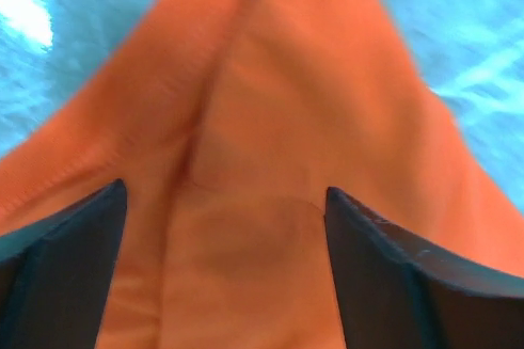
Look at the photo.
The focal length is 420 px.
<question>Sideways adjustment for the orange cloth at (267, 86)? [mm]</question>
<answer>Right 15 mm.</answer>
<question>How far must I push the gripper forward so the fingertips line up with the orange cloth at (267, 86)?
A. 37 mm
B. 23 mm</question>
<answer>A. 37 mm</answer>
